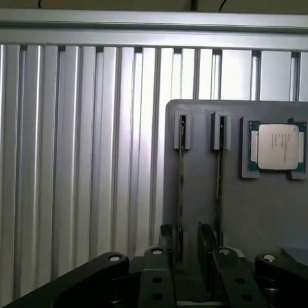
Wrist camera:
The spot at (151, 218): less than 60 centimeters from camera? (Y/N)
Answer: Y
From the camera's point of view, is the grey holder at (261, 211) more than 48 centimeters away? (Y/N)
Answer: N
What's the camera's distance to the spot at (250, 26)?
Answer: Roughly 24.9 centimeters.
